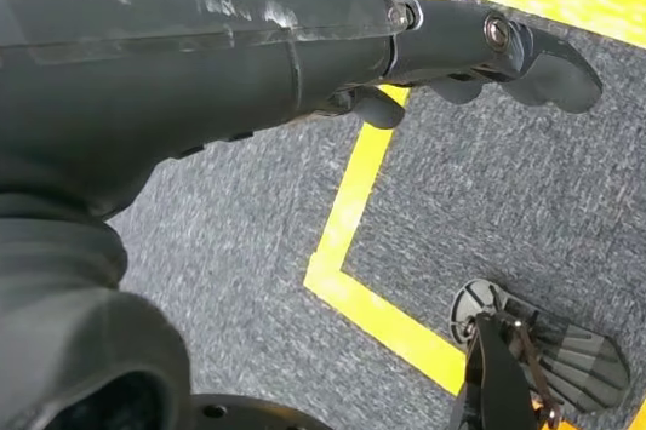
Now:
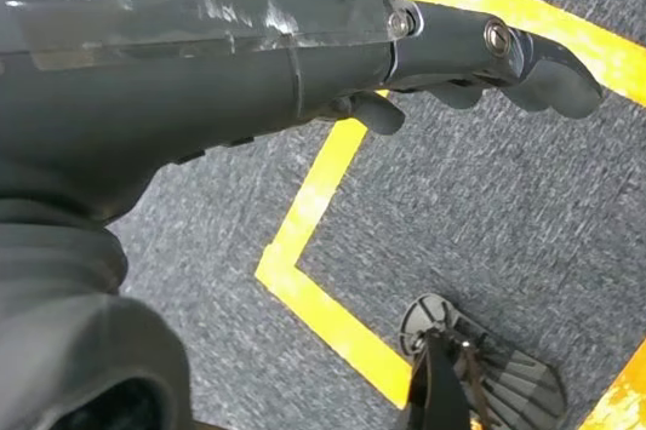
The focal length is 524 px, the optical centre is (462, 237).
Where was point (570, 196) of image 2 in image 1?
[607, 161]
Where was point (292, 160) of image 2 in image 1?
[326, 167]
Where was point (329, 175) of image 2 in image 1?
[363, 177]
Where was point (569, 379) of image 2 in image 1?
[629, 349]
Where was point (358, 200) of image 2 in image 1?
[394, 196]
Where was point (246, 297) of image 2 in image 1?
[298, 307]
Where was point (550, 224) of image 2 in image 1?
[590, 193]
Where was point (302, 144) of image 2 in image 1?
[334, 150]
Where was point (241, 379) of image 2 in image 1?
[303, 388]
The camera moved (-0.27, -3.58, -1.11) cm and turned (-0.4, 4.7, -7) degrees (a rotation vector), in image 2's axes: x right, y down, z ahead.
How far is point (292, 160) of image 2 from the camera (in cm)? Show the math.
In image 1: (326, 167)
Lens distortion: small
Without the rotation = (326, 167) rotated by (0.4, -4.7, 7) degrees = (289, 142)
Shift in y = 142 − 160 = -18 px
Pixels from centre = 142 − 237 = -95 px
Depth = (focal length × move down − pixels from centre × move ahead) ÷ shift = (524 × (-3.58) − (-95) × (-1.11)) ÷ (-18) = (-1875.92 − 105.45) ÷ (-18) = -1981.37 ÷ (-18) = 110.1 cm
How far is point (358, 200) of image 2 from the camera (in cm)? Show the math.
In image 1: (394, 196)
Lens distortion: small
Without the rotation = (394, 196) rotated by (0.4, -4.7, 7) degrees = (356, 181)
Shift in y = 181 − 200 = -19 px
Pixels from centre = 181 − 237 = -56 px
Depth = (focal length × move down − pixels from centre × move ahead) ÷ shift = (524 × (-3.58) − (-56) × (-1.11)) ÷ (-19) = (-1875.92 − 62.16) ÷ (-19) = -1938.08 ÷ (-19) = 102.0 cm
